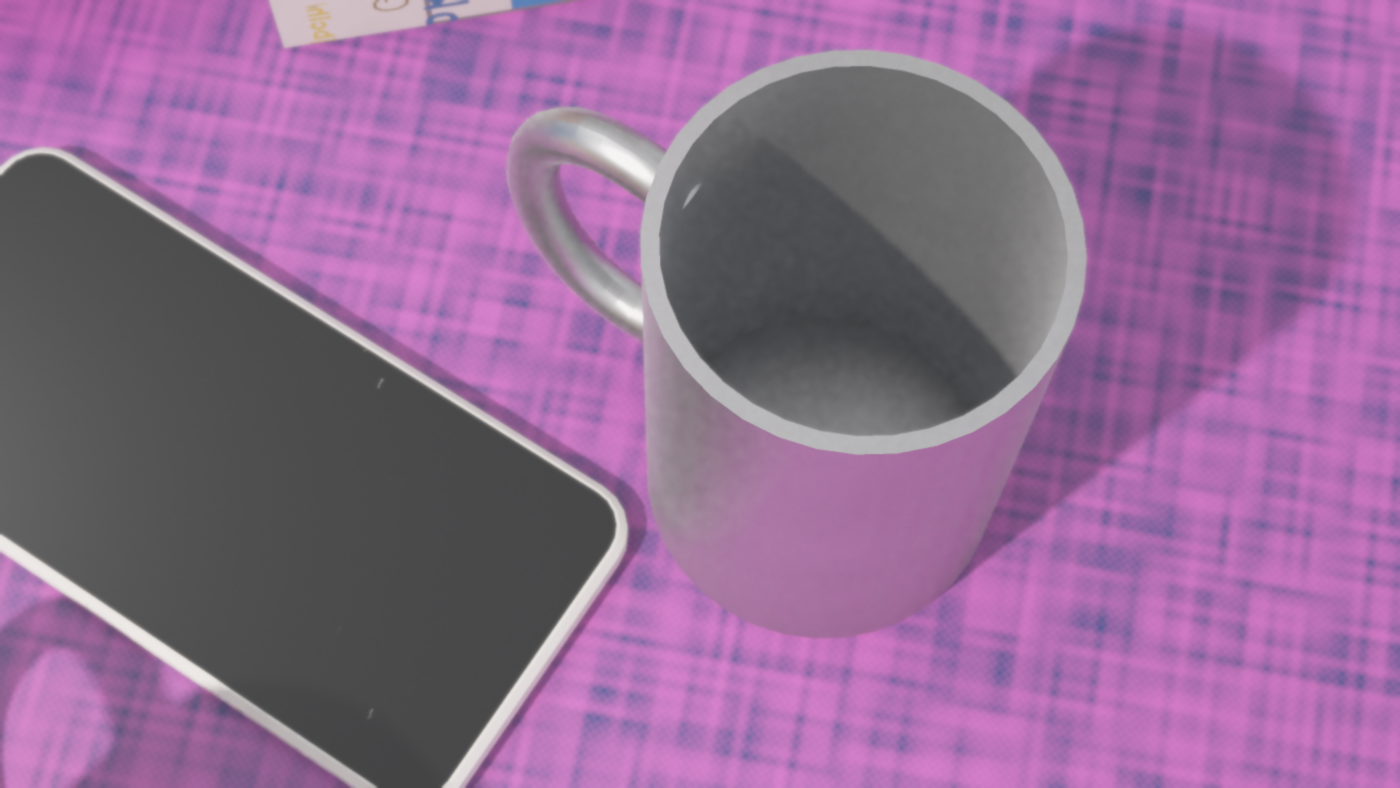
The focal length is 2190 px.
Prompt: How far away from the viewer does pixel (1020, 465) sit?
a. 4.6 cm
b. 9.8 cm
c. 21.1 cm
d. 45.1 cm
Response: d

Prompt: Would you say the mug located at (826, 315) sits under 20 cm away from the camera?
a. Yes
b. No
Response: b

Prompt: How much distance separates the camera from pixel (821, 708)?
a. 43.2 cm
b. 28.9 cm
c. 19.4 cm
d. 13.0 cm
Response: a

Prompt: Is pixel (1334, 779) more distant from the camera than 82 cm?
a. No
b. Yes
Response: a

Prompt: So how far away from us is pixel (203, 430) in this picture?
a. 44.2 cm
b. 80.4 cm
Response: a

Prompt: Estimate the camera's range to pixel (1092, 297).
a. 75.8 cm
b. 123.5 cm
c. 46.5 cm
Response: c

